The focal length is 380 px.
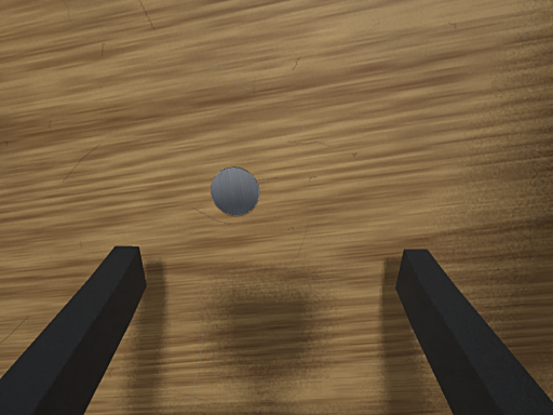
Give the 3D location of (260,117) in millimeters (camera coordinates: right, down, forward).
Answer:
(-7, -40, 170)

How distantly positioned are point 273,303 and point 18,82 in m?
0.16

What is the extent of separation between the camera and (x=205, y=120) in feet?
0.57

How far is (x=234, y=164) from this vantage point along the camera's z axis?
6.98 inches

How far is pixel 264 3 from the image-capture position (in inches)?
6.18

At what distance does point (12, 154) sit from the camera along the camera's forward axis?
18.8 cm

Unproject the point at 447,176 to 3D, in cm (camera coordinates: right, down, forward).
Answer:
(7.5, -1.4, 16.8)

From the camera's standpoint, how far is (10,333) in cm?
21.9

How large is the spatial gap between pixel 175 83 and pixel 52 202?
8.9cm

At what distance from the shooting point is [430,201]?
0.17 meters

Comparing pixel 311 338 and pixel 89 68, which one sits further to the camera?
pixel 311 338

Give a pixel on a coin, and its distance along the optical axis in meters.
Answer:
(234, 190), 0.179 meters

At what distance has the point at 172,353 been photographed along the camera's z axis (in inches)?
8.30

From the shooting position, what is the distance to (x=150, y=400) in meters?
0.22

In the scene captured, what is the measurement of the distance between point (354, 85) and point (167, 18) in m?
0.08

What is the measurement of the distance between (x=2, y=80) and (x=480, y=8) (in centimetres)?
20.9

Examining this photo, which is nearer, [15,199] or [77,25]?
[77,25]

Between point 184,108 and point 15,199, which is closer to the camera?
point 184,108
